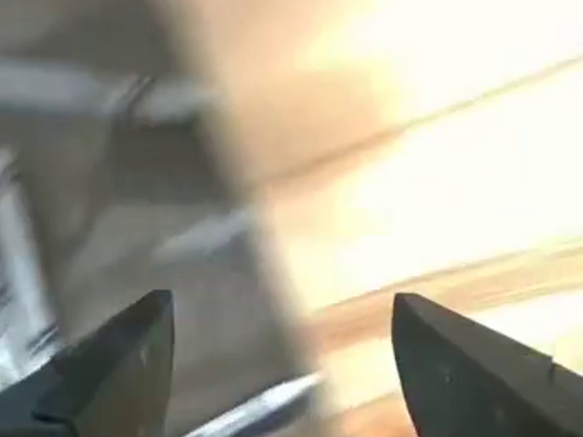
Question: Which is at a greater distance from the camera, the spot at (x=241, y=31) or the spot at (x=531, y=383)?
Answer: the spot at (x=241, y=31)

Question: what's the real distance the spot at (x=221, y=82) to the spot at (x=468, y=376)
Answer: 13.9 cm

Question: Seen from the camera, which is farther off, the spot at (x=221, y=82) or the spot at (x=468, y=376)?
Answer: the spot at (x=221, y=82)

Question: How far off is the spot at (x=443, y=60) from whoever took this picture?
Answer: 19.5 cm

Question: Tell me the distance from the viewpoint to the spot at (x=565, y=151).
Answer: 20.7 cm

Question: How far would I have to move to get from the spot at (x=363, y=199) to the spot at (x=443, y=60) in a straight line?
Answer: 5.5 cm

